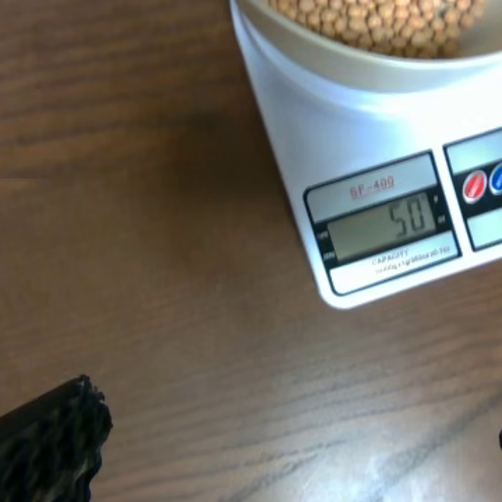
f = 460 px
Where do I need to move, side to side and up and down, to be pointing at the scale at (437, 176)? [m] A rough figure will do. Right 0.06 m and up 0.01 m.
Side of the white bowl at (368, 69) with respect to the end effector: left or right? Right.
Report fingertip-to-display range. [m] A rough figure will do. 0.14 m.
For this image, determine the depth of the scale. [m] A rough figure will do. 0.22 m.
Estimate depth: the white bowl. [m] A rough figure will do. 0.15 m.
